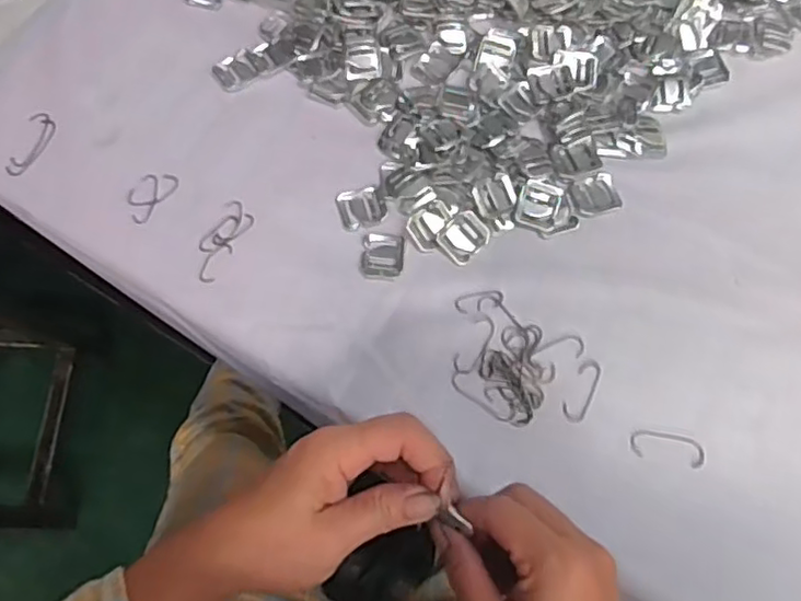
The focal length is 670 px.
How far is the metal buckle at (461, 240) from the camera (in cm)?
49.4
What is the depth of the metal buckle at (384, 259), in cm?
48.9
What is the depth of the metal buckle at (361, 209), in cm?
50.2
